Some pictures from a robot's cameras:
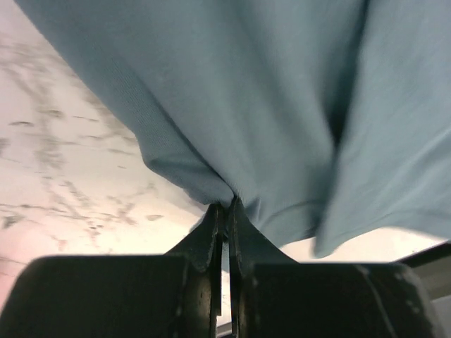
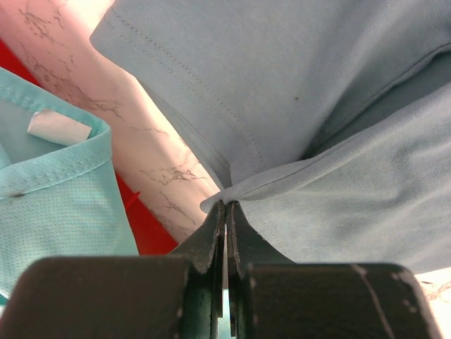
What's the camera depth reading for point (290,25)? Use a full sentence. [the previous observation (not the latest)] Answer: From the lens, point (290,25) is about 10.6 centimetres away.
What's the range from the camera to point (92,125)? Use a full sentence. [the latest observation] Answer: The estimated depth of point (92,125) from the camera is 15.7 centimetres.
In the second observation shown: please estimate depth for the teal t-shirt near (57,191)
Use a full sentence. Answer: Relative to the camera, the teal t-shirt near (57,191) sits at a depth of 12.5 centimetres.
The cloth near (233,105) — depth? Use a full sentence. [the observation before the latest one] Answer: Measured from the camera, the cloth near (233,105) is 13.0 centimetres away.
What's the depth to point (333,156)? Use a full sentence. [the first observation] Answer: The camera's distance to point (333,156) comes out to 15.9 centimetres.
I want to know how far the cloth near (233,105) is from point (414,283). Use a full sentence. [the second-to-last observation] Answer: The vector from the cloth near (233,105) to point (414,283) has a length of 10.9 centimetres.
